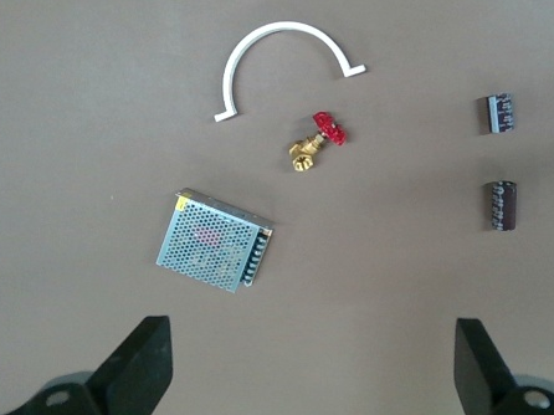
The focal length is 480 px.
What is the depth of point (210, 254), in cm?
63.0
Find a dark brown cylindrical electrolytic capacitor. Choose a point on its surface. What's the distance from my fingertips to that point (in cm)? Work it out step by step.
Where the fingertips would meet: at (312, 345), depth ≈ 16.4 cm
Dark brown cylindrical electrolytic capacitor: at (503, 195), depth ≈ 62.3 cm
Forward = object depth − fingertip depth = 62.3 − 16.4 = 45.9 cm
Right of the fingertips ≈ 21.8 cm
Down from the fingertips ≈ -2.0 cm
Straight-line distance = √(forward² + right² + down²) = √(45.9² + 21.8² + (-2.0)²) = 50.9 cm
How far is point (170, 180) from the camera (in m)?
0.643
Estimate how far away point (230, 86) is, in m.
0.614
